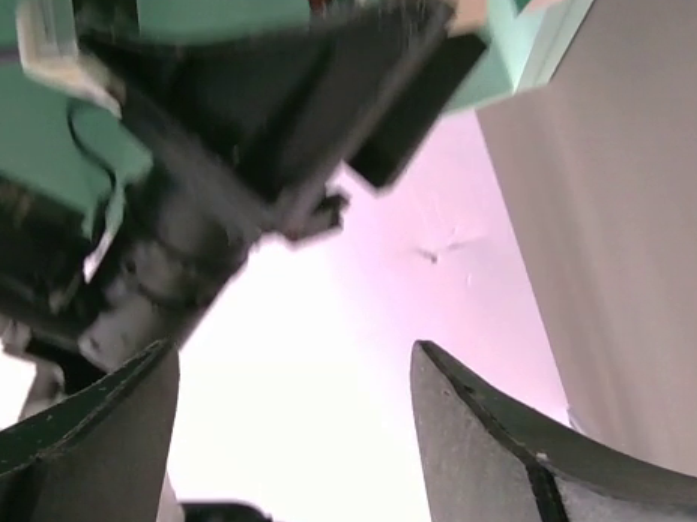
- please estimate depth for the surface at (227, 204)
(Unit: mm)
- 200 mm
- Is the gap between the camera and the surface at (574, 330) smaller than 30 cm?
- No
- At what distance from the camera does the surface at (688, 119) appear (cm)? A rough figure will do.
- 23 cm
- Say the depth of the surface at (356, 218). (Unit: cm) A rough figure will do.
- 85 cm
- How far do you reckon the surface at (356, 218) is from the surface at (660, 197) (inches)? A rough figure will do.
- 23 in
